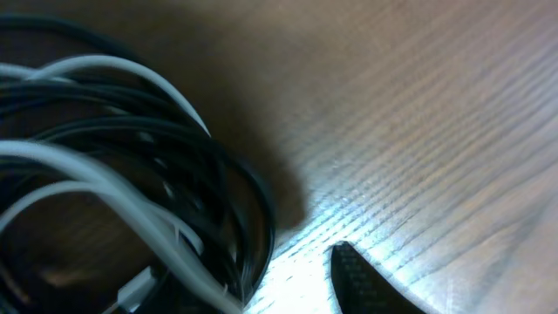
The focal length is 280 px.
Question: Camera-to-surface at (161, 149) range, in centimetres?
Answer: 8.9 centimetres

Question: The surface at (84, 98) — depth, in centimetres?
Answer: 8.4 centimetres

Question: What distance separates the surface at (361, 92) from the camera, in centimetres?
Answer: 11.0 centimetres

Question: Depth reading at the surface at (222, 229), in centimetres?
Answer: 9.8 centimetres

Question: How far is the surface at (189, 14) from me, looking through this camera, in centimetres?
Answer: 9.4 centimetres

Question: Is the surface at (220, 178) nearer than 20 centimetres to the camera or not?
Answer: yes

